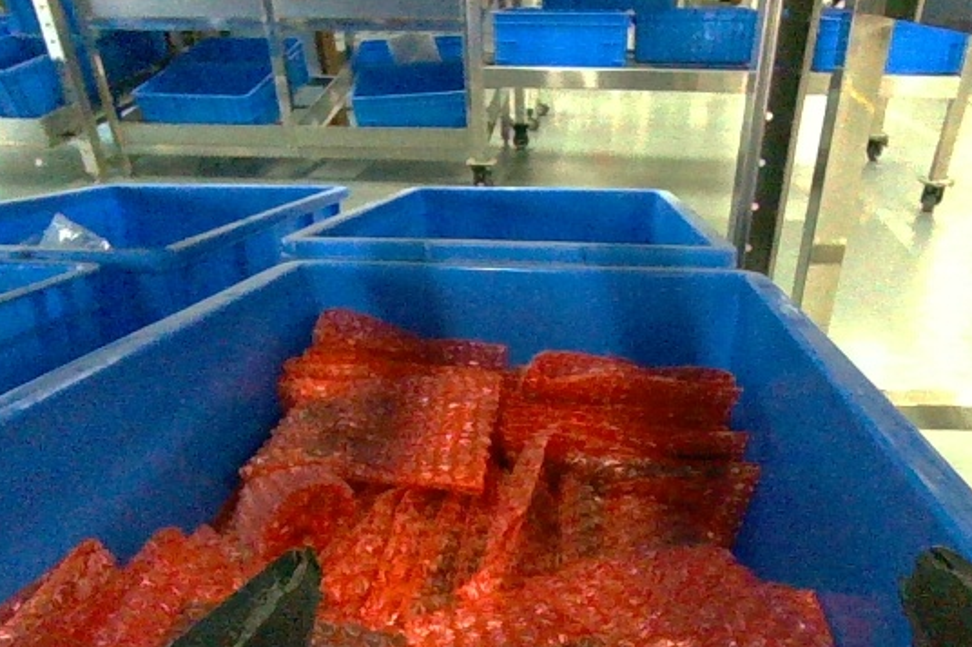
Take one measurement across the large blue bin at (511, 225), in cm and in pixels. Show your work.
Actual span ~ 34.8 cm
Endpoints: (324, 222), (710, 229)
Apparent span = sqrt((710 - 324)**2 + (229 - 222)**2) = 386 px
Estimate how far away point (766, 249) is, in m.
0.79
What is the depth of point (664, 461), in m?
0.43
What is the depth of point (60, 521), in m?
0.29
